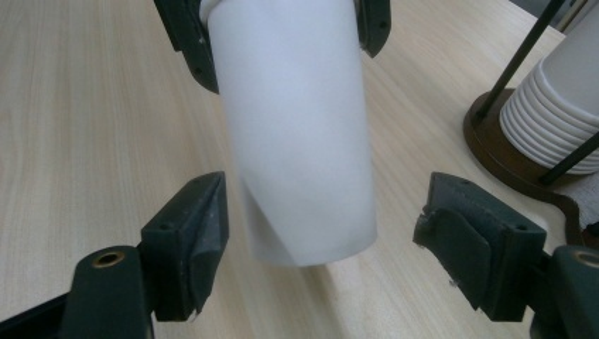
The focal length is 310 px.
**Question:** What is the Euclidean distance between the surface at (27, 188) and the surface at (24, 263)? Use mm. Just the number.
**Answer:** 49

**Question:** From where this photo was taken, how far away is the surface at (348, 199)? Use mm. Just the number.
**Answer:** 100

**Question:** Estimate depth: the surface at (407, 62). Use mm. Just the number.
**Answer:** 283

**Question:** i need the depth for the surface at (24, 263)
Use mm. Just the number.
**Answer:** 157

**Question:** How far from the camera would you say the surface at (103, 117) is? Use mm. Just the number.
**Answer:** 218

